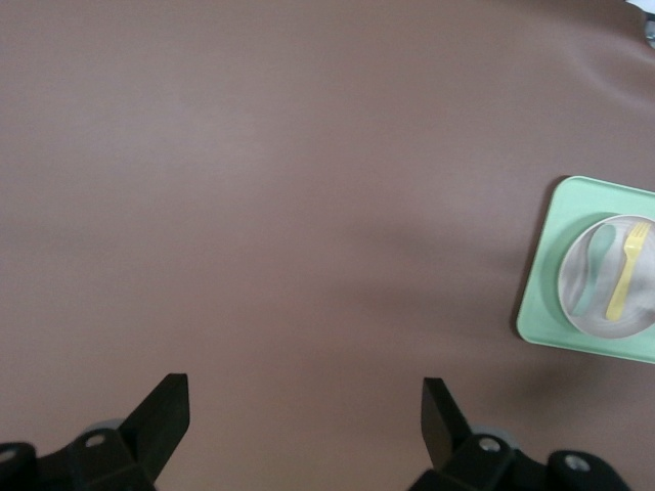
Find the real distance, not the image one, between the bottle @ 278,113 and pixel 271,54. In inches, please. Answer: I can't tell, because I don't see any bottle.
